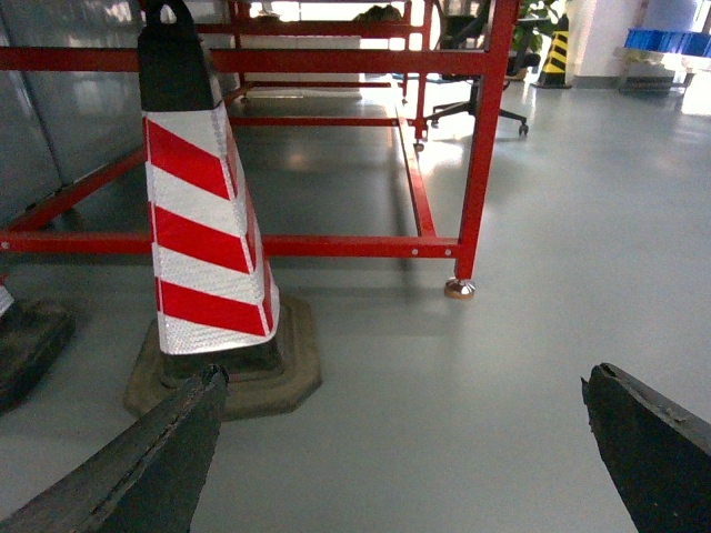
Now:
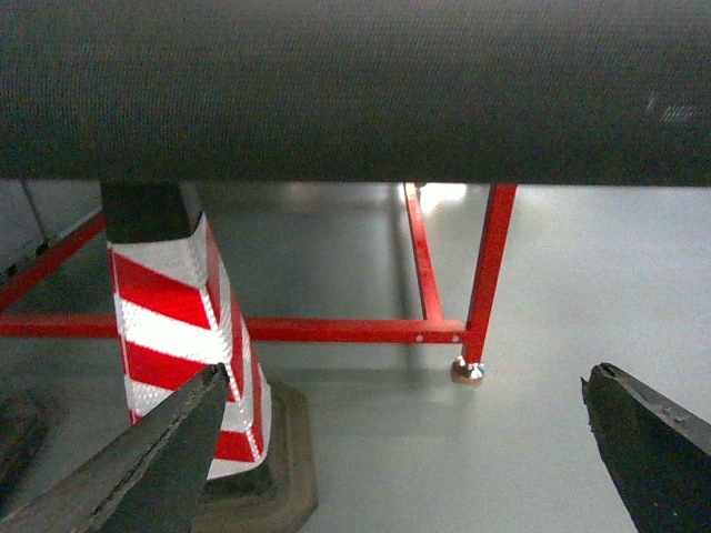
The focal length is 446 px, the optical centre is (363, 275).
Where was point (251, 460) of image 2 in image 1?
[262, 334]
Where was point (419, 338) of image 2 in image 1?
[414, 251]
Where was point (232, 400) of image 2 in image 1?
[246, 270]
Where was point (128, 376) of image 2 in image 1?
[156, 243]
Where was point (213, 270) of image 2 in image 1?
[231, 150]
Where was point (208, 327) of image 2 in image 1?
[227, 197]
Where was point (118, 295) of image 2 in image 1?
[150, 163]
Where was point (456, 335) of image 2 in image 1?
[448, 249]
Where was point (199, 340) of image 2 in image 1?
[219, 209]
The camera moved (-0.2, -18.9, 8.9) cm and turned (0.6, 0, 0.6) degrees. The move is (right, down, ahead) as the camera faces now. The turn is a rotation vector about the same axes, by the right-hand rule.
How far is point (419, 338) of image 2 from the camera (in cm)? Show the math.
Same point in image 1: (414, 251)
Lens distortion: small
With the camera's turn undone = (414, 251) rotated by (-0.6, 0, -0.6) degrees = (414, 255)
Parallax in y = 255 - 338 = -83 px
Pixels from centre = 255 - 275 = -20 px
Depth = (focal length * move down - pixels from centre * move ahead) / parallax = (446 * (-18.9) - (-20) * 8.9) / (-83) = (-8429.4 - (-178)) / (-83) = -8251.4 / (-83) = 99.4 cm
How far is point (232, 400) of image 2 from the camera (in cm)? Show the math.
Same point in image 1: (246, 270)
Lens distortion: small
With the camera's turn undone = (246, 270) rotated by (-0.6, 0, -0.6) degrees = (246, 276)
Parallax in y = 276 - 400 = -124 px
Pixels from centre = 276 - 275 = 1 px
Depth = (focal length * move down - pixels from centre * move ahead) / parallax = (446 * (-18.9) - 1 * 8.9) / (-124) = (-8429.4 - 8.9) / (-124) = -8438.3 / (-124) = 68.1 cm
